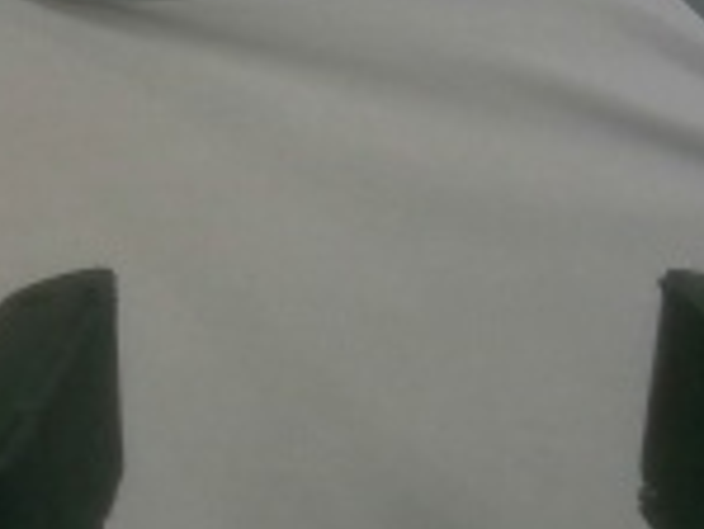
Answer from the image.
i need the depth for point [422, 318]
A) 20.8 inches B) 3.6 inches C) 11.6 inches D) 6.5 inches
D
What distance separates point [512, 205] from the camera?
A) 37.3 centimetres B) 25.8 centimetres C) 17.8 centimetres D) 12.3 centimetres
C
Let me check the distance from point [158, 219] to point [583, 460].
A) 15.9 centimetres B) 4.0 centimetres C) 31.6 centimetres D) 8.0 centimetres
D
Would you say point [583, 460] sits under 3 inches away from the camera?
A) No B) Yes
A
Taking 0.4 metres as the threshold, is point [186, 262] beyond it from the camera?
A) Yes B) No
B
